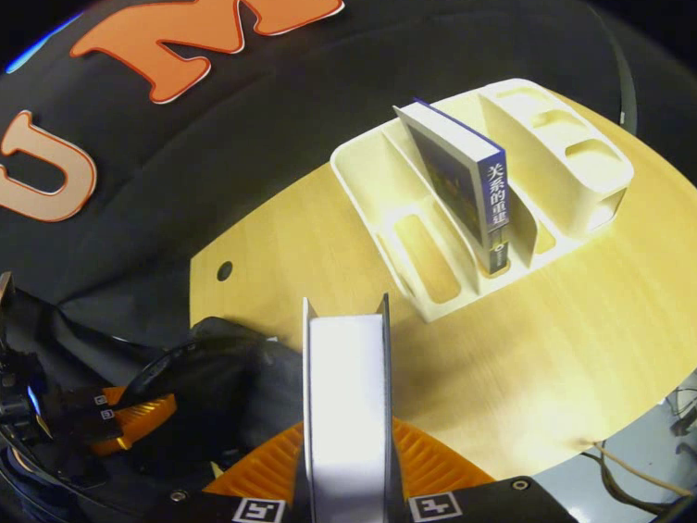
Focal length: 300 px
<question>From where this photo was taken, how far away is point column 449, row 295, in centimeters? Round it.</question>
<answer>Around 38 cm</answer>
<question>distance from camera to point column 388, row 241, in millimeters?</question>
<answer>Around 471 mm</answer>
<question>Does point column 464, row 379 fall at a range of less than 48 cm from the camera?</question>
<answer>Yes</answer>
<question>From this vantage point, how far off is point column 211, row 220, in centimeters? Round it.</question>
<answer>Around 70 cm</answer>
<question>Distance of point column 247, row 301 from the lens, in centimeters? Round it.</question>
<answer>Around 59 cm</answer>
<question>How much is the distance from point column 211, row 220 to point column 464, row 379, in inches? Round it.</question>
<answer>Around 27 in</answer>
